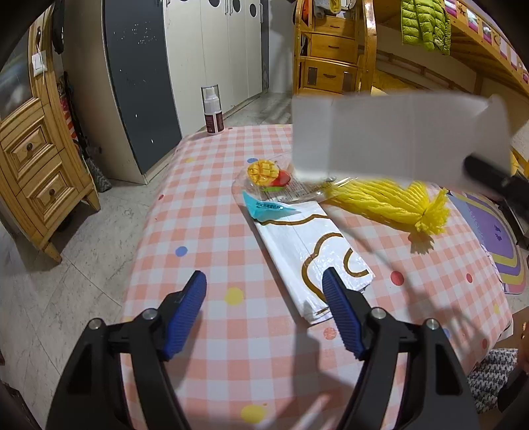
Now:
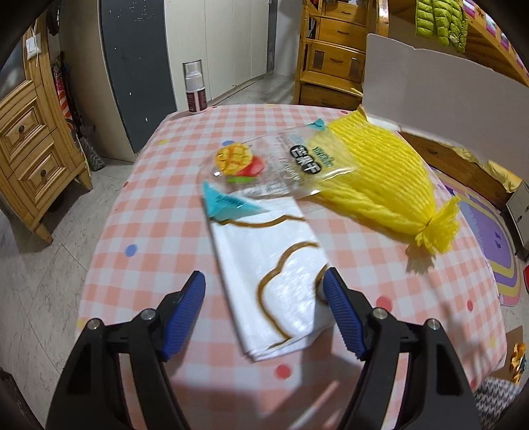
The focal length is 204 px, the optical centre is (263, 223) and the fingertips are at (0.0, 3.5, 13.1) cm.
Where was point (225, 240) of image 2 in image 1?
[270, 236]
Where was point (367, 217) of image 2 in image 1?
[375, 212]
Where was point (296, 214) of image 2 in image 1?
[321, 213]
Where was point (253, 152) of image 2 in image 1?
[278, 167]
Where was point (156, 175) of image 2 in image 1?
[192, 188]
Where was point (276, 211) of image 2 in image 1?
[305, 212]
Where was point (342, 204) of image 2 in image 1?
[354, 204]
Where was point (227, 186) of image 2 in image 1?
[262, 195]
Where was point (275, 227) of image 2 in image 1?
[307, 223]
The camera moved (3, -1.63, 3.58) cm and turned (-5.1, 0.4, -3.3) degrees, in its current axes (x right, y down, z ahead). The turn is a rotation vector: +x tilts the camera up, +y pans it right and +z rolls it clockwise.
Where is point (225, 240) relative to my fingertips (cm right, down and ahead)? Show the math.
Match in image 1: (270, 236)
Lens distortion: small
Without the rotation = (270, 236) rotated by (5.1, -0.4, 3.3) degrees = (268, 218)
Disparity in x = 268 - 225 = 43 px
Pixels from centre = 268 - 263 = 5 px
Depth = (focal length * move right - pixels from centre * move ahead) / disparity = (204 * 3 - 5 * 3.58) / 43 = (612 - 17.9) / 43 = 594.1 / 43 = 13.8 cm
Right of the camera = (x - centre x) * depth / focal length = (225 - 263) * 13.8 / 204 = -2.6 cm
Down from the camera = (y - centre y) * depth / focal length = (240 - 223) * 13.8 / 204 = 1.2 cm
From the fingertips = (right, down, depth) - fingertips = (-2.6, 1.2, 13.8) - (0.0, 3.5, 13.1) = (-2.6, -2.3, 0.7) cm
Between the fingers? no
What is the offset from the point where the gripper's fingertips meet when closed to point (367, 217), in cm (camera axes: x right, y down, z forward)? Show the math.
Match in image 1: (375, 212)
Lens distortion: noticeable, but triangulation still works here
Without the rotation = (375, 212) rotated by (5.1, -0.4, 3.3) degrees = (375, 200)
Disparity in y = 200 - 217 = -17 px
Pixels from centre = 200 - 223 = -23 px
Depth = (focal length * move down - pixels from centre * move ahead) / disparity = (204 * (-1.63) - (-23) * 3.58) / (-17) = (-332.52 - (-82.34)) / (-17) = -250.18 / (-17) = 14.7 cm
Right of the camera: about 8.2 cm
Down from the camera: about -0.5 cm
From the fingertips = (right, down, depth) - fingertips = (8.2, -0.5, 14.7) - (0.0, 3.5, 13.1) = (8.2, -4.0, 1.6) cm
Between the fingers? no
